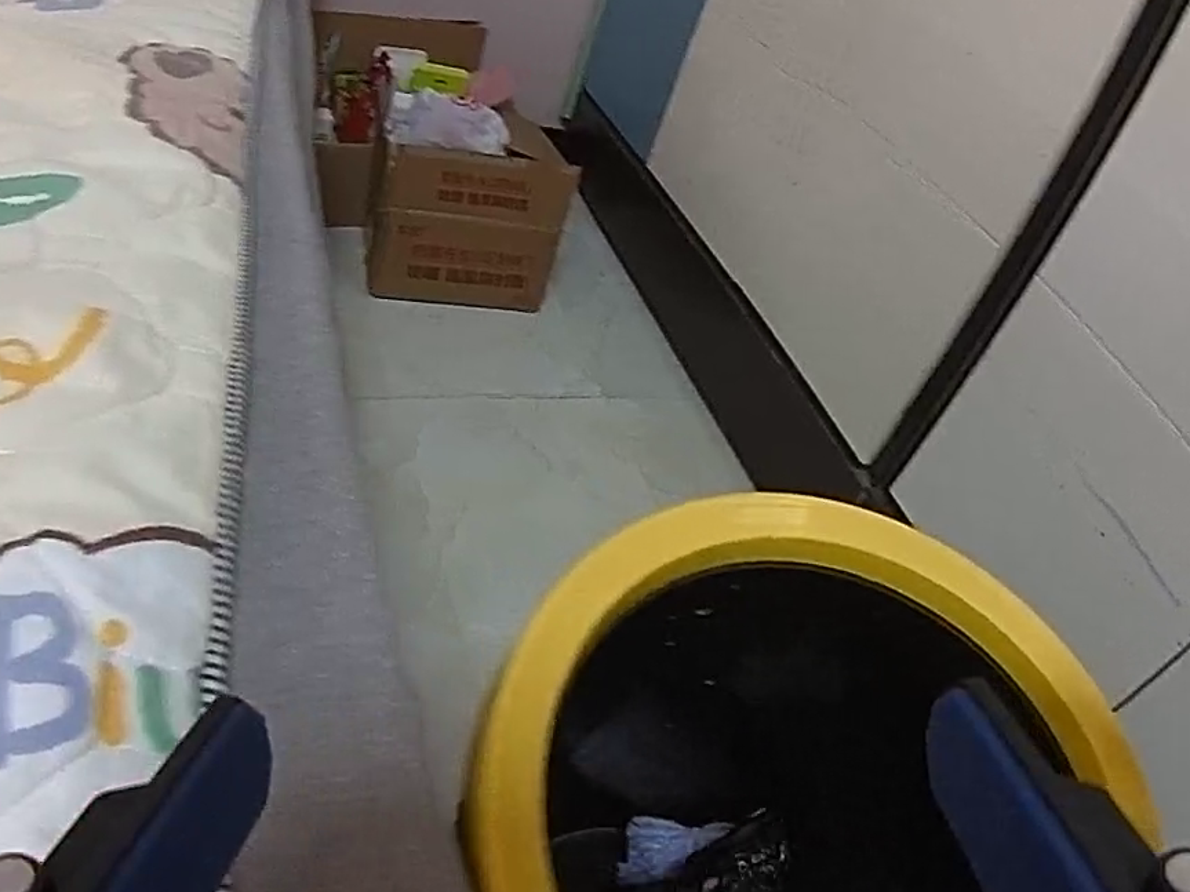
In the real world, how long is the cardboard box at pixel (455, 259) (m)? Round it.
0.28 m
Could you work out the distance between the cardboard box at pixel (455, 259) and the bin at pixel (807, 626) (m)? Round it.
1.01 m
